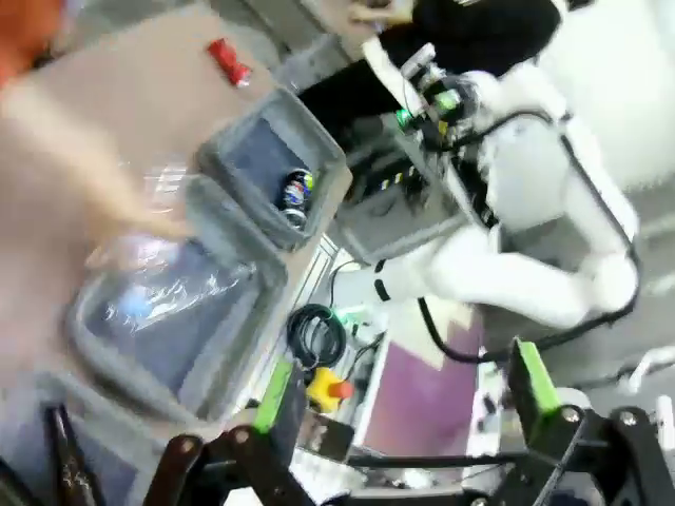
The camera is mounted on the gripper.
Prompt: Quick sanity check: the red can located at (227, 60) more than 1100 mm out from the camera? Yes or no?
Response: no

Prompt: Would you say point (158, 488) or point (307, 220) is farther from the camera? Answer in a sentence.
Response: The farther one is point (307, 220).

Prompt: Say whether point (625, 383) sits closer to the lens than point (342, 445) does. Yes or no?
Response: no

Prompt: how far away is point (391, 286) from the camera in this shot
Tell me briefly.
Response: 864 mm.

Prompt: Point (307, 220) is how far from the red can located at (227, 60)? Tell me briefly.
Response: About 388 mm, straight-line.

